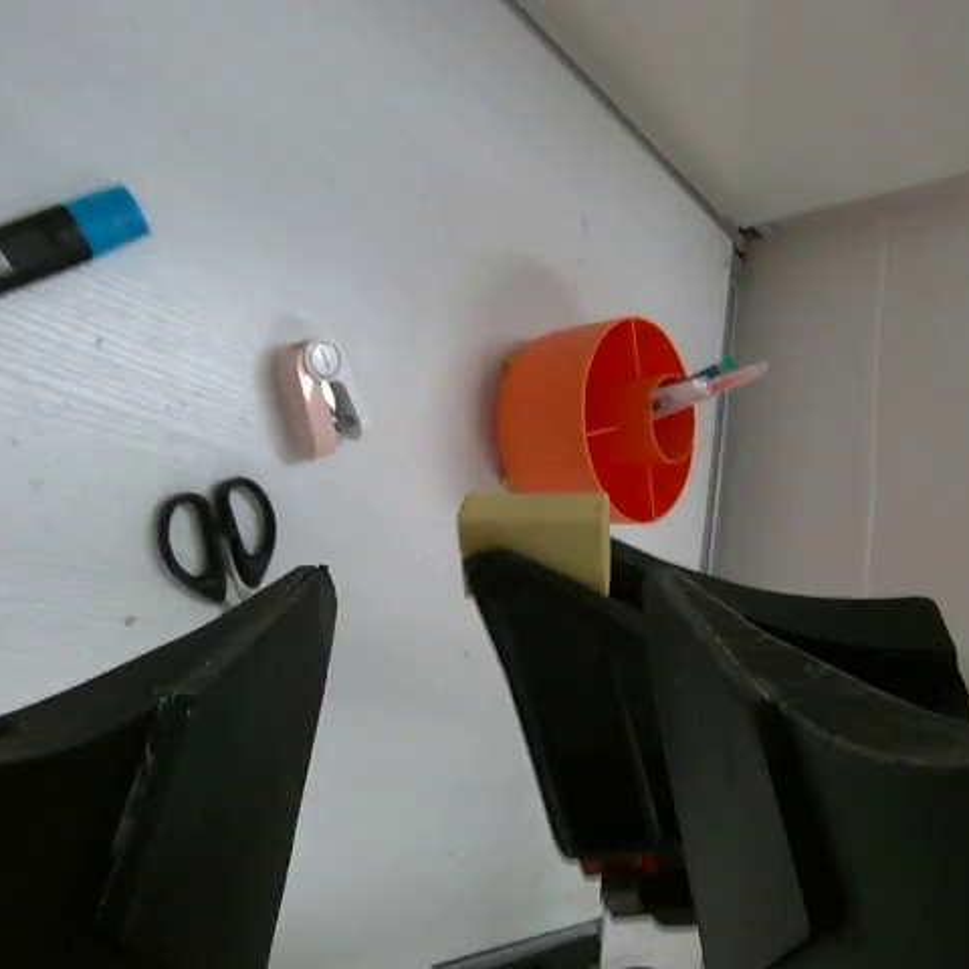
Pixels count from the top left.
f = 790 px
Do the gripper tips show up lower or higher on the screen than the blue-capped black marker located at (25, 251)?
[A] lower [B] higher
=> [A] lower
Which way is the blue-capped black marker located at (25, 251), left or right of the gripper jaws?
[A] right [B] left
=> [B] left
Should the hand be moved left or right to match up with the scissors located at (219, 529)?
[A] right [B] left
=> [B] left
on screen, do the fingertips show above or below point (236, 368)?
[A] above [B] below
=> [B] below
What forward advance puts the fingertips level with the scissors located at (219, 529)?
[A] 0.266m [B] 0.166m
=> [B] 0.166m
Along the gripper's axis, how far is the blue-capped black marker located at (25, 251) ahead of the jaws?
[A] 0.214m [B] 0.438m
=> [A] 0.214m
